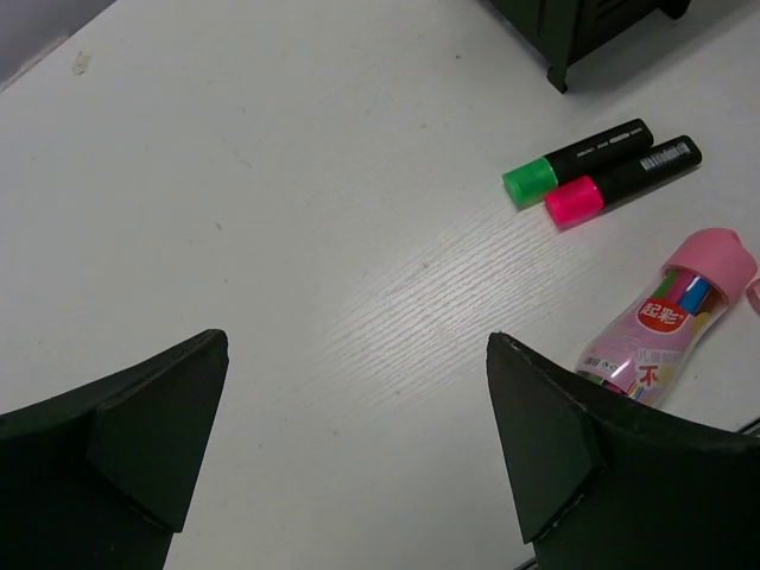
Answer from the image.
On which side, left or right, of the fingers is the green cap seen at x=534, y=178? -> right
Does the pink cap seen at x=714, y=254 lie left or right of the jaws? -> right
I need the approach-axis distance from the fingertips to the green cap seen at x=534, y=178. In inches, please. Digits only. -> 7.7
